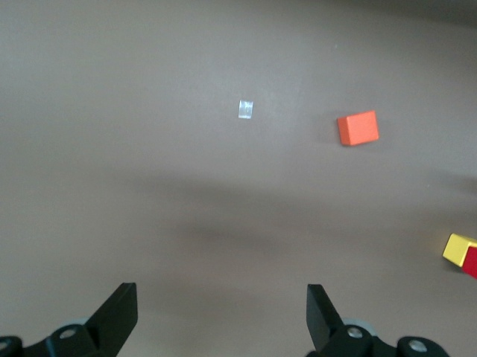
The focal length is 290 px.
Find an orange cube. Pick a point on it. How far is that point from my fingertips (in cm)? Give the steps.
Where the fingertips would meet: pixel (222, 290), depth ≈ 16.4 cm
Orange cube: pixel (358, 128), depth ≈ 48.6 cm
Forward = object depth - fingertip depth = 48.6 - 16.4 = 32.2 cm
Right of the fingertips ≈ 21.0 cm
Down from the fingertips ≈ -15.3 cm
Distance = √(forward² + right² + down²) = √(32.2² + 21.0² + (-15.3)²) = 41.4 cm
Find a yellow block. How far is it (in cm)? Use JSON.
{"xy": [457, 245], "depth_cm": 54.2}
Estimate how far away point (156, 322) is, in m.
0.596
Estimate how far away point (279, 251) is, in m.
0.571
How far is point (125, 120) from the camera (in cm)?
53.3
